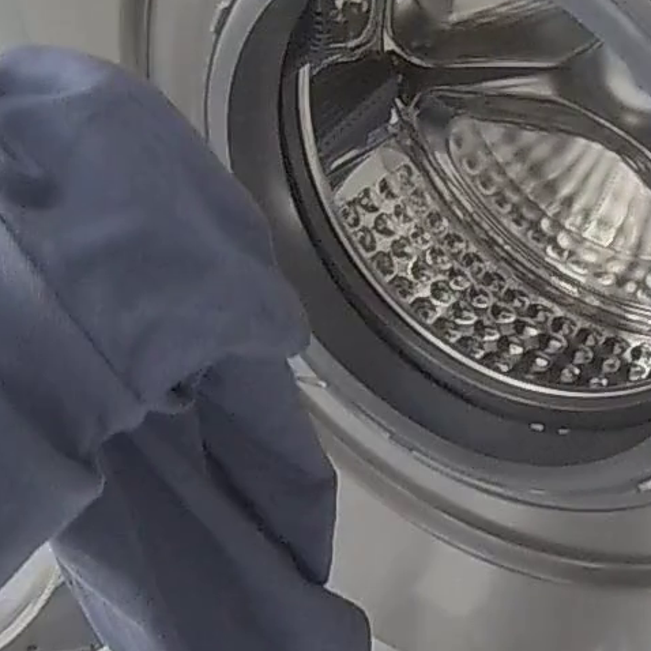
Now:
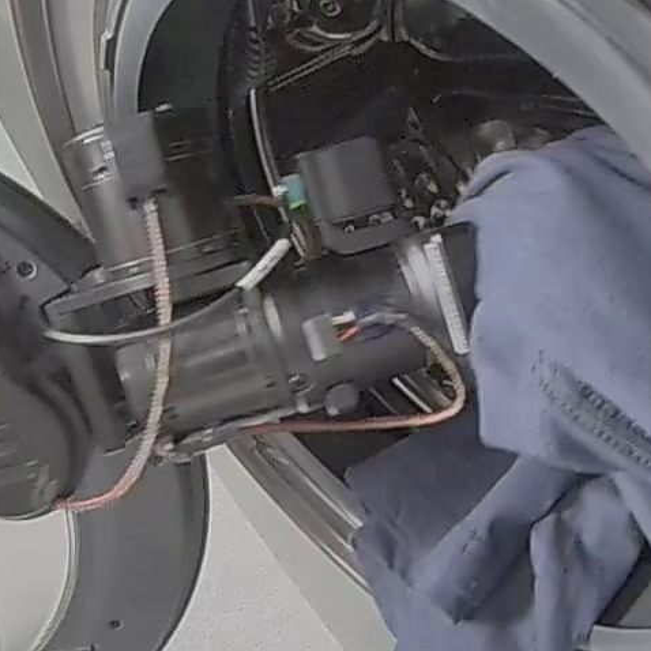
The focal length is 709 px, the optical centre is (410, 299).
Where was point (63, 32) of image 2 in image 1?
[154, 6]
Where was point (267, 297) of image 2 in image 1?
moved
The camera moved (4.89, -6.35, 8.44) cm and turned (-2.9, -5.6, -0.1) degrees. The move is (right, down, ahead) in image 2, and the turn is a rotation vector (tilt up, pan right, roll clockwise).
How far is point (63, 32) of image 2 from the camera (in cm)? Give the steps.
Same point in image 1: (154, 6)
Lens distortion: too large to triangulate
Depth by eye ≈ 29.0 cm
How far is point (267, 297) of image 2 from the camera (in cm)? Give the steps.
Same point in image 1: it moved, so can't triangulate
Depth by eye ≈ 24.5 cm
